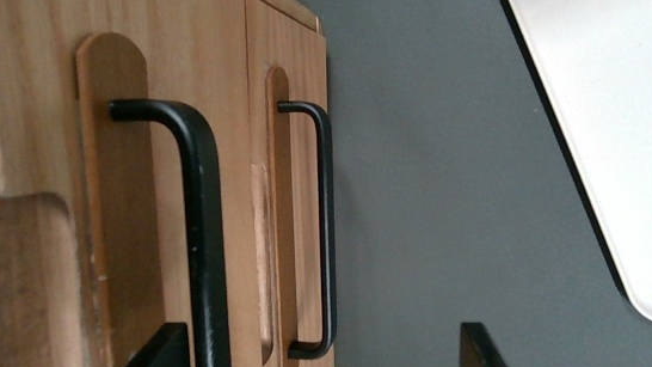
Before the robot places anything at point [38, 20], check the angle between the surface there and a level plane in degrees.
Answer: 90
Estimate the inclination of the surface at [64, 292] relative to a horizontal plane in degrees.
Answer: 37
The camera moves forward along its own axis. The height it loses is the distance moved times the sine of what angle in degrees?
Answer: 71
